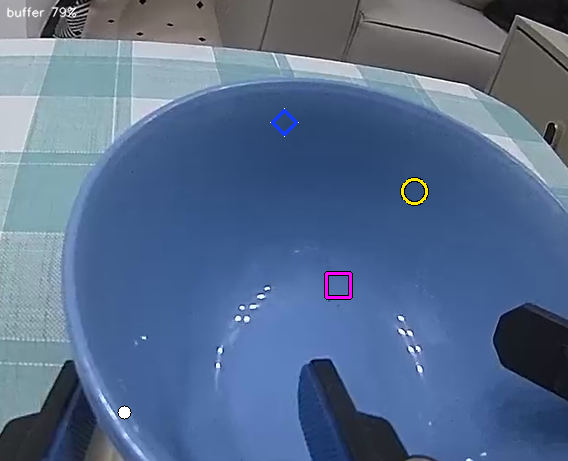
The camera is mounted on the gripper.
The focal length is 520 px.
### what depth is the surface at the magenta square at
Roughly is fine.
Maybe 0.21 m.

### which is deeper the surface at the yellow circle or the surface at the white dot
I'd go with the surface at the yellow circle.

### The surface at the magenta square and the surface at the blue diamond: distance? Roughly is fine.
I'd say 0.07 m.

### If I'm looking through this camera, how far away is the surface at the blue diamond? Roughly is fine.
I'd estimate 0.19 m.

